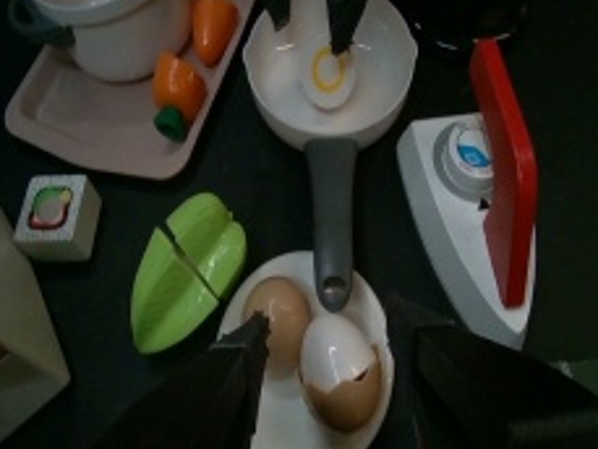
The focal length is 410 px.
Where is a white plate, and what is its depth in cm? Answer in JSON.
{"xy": [278, 439], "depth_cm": 21.7}
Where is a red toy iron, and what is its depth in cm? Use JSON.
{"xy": [497, 170], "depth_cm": 21.9}
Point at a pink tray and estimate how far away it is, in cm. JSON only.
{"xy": [77, 110], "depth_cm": 32.2}
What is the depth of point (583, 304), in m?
0.248
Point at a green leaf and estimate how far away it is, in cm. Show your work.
Pixel: (189, 275)
Edges: (147, 243), (214, 309)
Size in pixels = √((214 - 147)² + (309 - 243)²) = 94 px
Real size ≈ 5.0 cm
Distance = focal length · real size / size in pixels = 410 · 5.0 / 94 = 21.8 cm
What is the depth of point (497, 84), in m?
0.219
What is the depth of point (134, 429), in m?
0.080
